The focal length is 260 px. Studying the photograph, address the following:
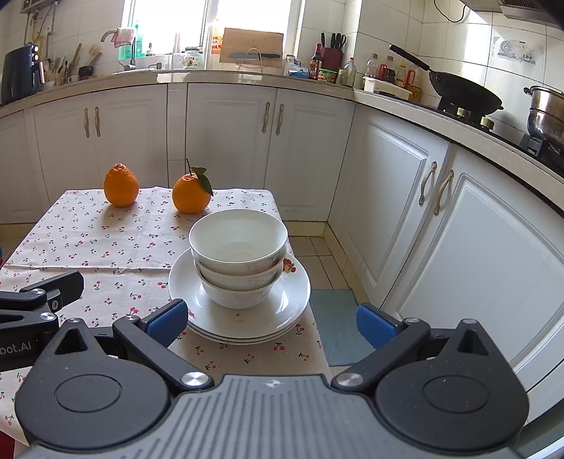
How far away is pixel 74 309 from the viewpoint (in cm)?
28.8

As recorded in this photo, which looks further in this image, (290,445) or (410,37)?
(410,37)

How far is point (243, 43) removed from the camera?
1.173 meters

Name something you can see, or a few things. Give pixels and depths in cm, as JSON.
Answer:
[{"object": "wok", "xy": [465, 94], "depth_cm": 60.9}, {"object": "cherry-print tablecloth", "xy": [105, 243], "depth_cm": 41.1}]

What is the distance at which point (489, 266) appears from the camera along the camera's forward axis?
47.3cm

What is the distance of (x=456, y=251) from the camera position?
0.586m

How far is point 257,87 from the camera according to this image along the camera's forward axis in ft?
3.198

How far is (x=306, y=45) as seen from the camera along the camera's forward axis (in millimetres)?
1253

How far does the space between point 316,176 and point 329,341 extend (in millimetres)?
786

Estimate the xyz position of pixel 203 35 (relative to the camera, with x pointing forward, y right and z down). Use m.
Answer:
(1.140, -0.410, -1.201)

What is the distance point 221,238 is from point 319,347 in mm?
187

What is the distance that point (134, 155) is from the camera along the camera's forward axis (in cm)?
105.0

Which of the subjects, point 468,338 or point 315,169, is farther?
point 315,169

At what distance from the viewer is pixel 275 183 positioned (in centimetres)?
127.4

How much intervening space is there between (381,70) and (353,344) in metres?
1.376

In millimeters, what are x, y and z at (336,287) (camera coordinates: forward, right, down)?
(1189, 294, 213)

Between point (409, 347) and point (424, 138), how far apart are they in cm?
80.3

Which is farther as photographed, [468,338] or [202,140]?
[202,140]
